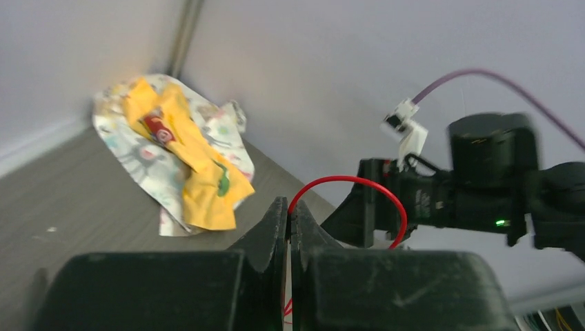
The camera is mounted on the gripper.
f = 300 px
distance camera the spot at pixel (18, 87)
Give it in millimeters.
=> Close to 407 mm.
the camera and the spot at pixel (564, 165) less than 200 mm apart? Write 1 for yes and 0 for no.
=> 0
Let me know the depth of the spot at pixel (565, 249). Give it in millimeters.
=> Close to 248 mm.
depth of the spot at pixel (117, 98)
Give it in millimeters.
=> Close to 586 mm.
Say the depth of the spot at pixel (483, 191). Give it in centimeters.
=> About 28.7 cm.
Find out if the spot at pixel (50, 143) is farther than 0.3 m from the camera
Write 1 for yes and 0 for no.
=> 1
